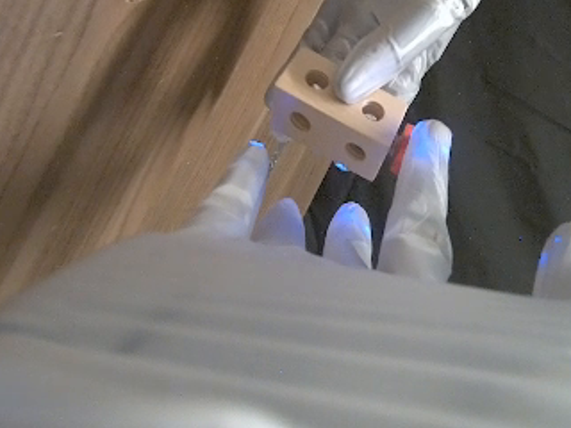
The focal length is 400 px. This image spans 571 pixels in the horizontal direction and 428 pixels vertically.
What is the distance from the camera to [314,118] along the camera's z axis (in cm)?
19.4

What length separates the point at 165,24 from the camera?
0.261 meters

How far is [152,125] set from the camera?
296 millimetres

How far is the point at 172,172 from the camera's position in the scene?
342 mm

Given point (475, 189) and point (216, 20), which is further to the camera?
point (475, 189)

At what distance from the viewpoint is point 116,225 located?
319 mm

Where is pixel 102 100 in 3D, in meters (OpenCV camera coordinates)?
(-0.099, -0.060, 0.254)

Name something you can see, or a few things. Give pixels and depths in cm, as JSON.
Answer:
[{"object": "block", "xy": [336, 118], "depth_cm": 19.0}]

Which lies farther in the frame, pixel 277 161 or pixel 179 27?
pixel 277 161

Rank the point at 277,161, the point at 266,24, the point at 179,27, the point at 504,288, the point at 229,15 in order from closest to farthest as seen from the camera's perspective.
the point at 179,27, the point at 229,15, the point at 266,24, the point at 277,161, the point at 504,288

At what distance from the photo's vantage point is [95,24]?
8.82 inches

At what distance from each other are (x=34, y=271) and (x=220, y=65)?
0.570 feet

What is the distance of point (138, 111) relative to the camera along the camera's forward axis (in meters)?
0.279

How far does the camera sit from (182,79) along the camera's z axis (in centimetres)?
29.8

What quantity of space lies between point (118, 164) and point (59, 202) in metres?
0.040

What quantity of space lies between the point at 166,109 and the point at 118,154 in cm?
4.3

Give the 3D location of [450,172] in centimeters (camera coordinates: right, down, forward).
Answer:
(30.5, -7.1, 68.4)

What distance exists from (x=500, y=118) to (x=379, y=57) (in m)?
0.605
